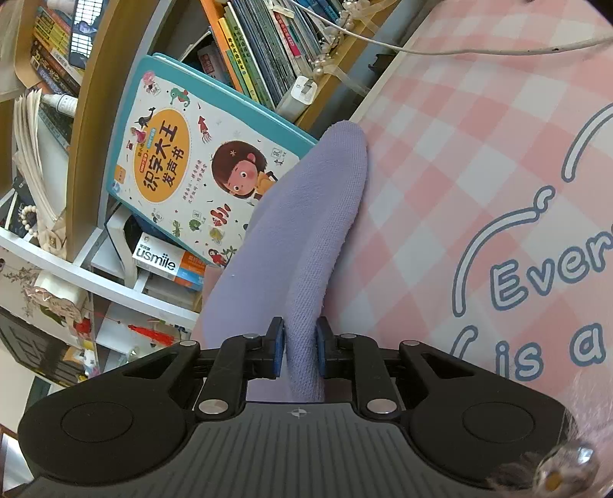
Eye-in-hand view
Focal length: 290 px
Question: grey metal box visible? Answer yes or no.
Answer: No.

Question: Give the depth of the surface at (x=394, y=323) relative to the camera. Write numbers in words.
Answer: Thirteen centimetres.

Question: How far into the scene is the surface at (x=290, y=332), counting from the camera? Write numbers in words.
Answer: Twelve centimetres.

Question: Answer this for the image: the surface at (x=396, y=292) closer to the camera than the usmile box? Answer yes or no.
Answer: Yes.

